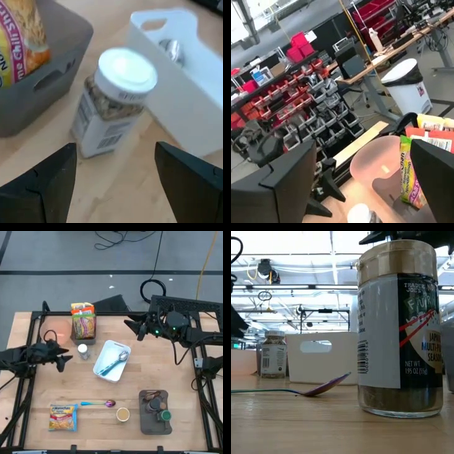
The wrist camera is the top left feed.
Prompt: How far apart sideways are the gripper tips and the white bin seen at 206,106, and in what direction? Reply in plain English.
Response: About 4.0 inches to the right, I think.

Prompt: i need the depth for the jar seen at 109,106
Reply in plain English.
Response: It's 5.9 inches away.

Prompt: left/right + up/down from the tool axis to the jar seen at 109,106
Reply in plain English.
Response: 0.0 inches to the left and 0.4 inches up to line up with the jar seen at 109,106.

Prompt: How much should the claw move across and up or down to aim at the white lid seen at 127,67? Reply in plain English.
Response: 0.5 inches to the right and 1.5 inches up.

Prompt: What's the forward offset of the white bin seen at 206,106 from the fingertips along the tool axis? Reply in plain English.
Response: About 3.9 inches along the axis.

